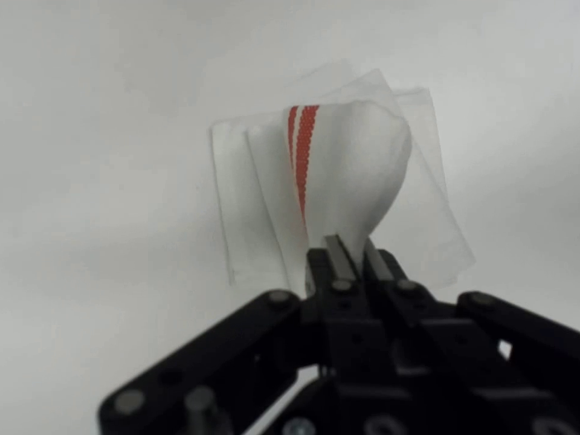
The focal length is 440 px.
Q: Say how far the point at (480, 205) is from the point at (446, 319). (Unit: cm)
A: Approx. 26.2 cm.
Q: How far is the point at (546, 150) from where the picture was taken? (Unit: cm)
A: Approx. 34.0 cm.
Q: Quick one: depth of the point at (446, 319)? (Unit: cm)
A: Approx. 11.0 cm.
Q: Estimate the distance between the camera and the point at (555, 127). (Unit: cm)
A: Approx. 33.9 cm.
Q: How far away from the viewer does the point at (30, 299) sit? (Unit: cm)
A: Approx. 39.6 cm.
Q: Is the point at (480, 205) more distant from the camera than 50 cm? True or false?
A: False.
Q: Tell me how far into the scene the point at (361, 216) sits, measured from the camera. (Unit: cm)
A: Approx. 17.4 cm.
Q: Along the viewing direction, how far away is the point at (86, 110)? (Unit: cm)
A: Approx. 38.1 cm.
